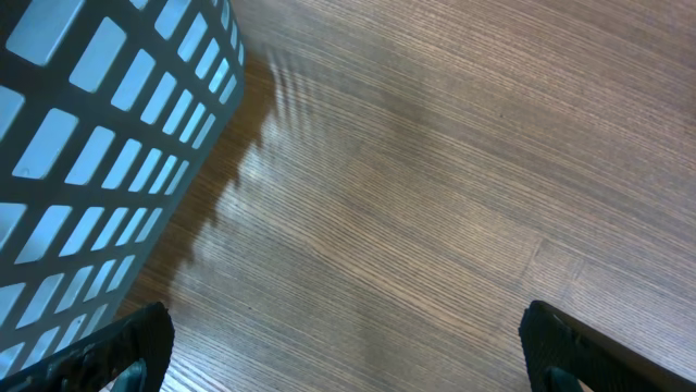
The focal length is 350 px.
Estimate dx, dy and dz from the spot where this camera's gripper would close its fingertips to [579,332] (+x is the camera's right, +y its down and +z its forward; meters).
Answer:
(0.049, -0.005, -0.022)

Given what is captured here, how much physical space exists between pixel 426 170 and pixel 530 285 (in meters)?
0.122

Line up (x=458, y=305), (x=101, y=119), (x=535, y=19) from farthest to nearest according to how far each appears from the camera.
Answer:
(x=535, y=19) → (x=458, y=305) → (x=101, y=119)

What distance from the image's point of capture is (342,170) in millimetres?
290

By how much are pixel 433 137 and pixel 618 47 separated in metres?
0.179

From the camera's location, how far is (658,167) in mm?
287

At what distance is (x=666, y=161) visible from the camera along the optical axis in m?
0.287

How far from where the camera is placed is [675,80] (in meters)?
0.294

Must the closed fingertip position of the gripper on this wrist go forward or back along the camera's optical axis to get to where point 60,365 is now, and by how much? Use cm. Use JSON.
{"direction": "back", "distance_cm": 3.3}

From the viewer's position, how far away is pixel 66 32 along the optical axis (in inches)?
4.26

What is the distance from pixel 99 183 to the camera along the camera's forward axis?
15.9cm

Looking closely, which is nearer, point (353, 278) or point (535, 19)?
point (353, 278)

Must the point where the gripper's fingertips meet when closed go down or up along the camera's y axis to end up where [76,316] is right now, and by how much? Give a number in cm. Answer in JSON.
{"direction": "down", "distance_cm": 3.4}

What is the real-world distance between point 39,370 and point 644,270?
363 mm

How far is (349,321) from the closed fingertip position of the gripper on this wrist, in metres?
0.193

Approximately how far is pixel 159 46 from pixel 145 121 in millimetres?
37

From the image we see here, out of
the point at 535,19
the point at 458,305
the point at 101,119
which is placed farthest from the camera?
the point at 535,19

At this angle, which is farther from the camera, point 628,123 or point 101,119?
point 628,123

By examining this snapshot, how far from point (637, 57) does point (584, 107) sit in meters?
0.065

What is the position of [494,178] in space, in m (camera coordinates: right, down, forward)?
(0.119, -0.016, 0.287)

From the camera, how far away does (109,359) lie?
7.1cm

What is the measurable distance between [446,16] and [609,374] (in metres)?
0.306

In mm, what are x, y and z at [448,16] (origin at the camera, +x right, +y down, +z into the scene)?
(86, -155, 303)

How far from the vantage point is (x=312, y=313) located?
27.8cm

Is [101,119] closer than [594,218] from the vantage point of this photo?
Yes

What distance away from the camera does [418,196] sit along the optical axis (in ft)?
0.941

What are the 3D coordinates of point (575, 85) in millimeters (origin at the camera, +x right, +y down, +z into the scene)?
(191, -94, 295)
